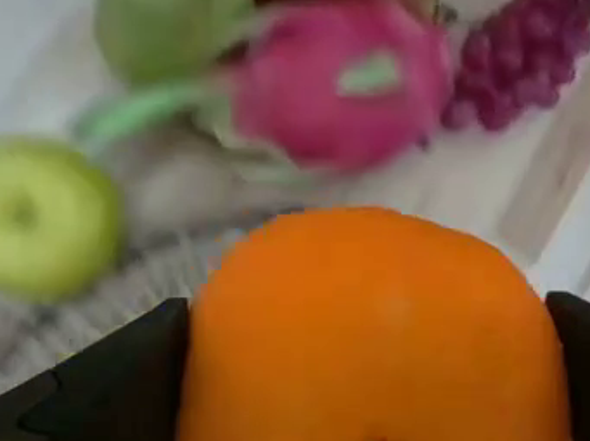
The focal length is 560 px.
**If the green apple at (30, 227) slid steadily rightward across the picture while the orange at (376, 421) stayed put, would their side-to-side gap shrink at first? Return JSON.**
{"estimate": "yes"}

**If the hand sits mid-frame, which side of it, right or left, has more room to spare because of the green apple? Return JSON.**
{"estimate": "right"}

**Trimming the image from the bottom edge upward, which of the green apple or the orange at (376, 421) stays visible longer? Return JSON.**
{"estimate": "the green apple"}

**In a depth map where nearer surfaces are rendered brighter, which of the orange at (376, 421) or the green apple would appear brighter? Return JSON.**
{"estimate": "the orange"}

